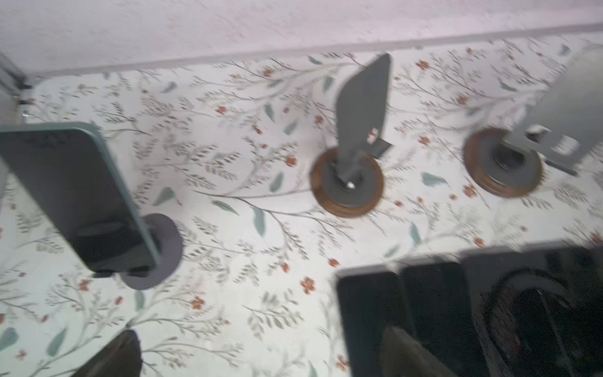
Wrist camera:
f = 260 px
Question: i need the depth for point <18, 34>
Reply in plain English.
Answer: Roughly 12.9 inches.

Question: What's nearer the camera in this picture, the phone stand near <167, 244> or point <412, 183>? Reply in plain English.
Answer: the phone stand near <167, 244>

Question: Given 5 inches, is point <197, 215> nearer the camera than that?
Answer: no

Question: Camera-to-point <132, 76> range? Reply in plain English.
Answer: Estimated at 14.8 inches.

Question: How far off is point <55, 135> from whoever took this picture? Reply in plain English.
Answer: 5.6 inches.

